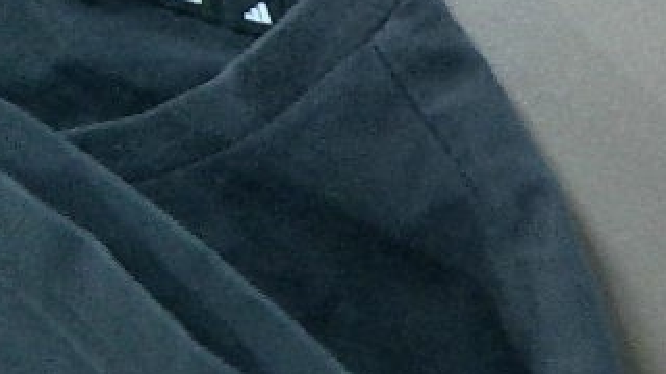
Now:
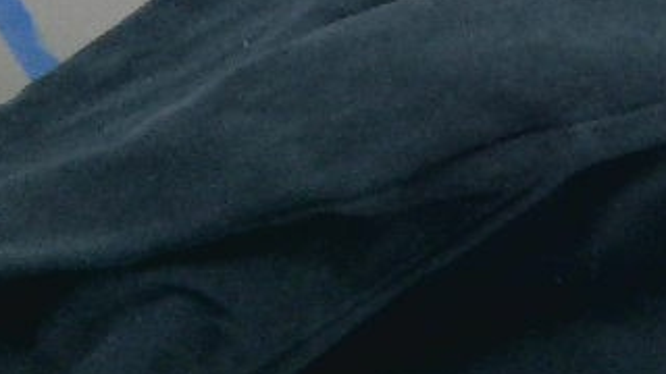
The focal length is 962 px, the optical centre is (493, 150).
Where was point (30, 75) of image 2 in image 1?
out of view
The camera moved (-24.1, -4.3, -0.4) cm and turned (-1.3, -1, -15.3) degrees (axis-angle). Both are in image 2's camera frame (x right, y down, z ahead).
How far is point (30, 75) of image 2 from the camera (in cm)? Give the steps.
Match in image 1: out of view, so can't triangulate
Depth by eye ≈ 26.3 cm
